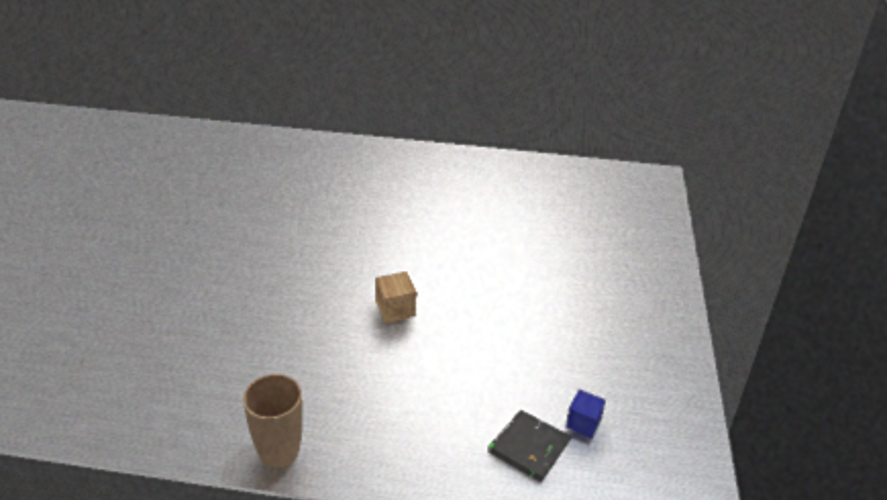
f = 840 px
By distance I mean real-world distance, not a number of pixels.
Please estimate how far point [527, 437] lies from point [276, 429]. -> 227 millimetres.
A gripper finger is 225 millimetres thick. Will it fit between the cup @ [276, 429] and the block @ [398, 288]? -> No.
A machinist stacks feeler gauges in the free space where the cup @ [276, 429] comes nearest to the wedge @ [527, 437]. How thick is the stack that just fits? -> 164 millimetres.
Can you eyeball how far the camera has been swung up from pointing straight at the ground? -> 51°.
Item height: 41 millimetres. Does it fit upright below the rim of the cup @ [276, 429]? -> Yes.
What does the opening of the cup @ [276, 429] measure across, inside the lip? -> 45 millimetres.
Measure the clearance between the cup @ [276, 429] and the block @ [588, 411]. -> 238 millimetres.
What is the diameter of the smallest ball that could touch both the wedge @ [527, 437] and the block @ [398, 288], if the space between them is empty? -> 156 millimetres.
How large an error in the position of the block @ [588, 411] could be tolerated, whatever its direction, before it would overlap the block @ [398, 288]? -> 192 millimetres.
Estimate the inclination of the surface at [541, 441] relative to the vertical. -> 81°.
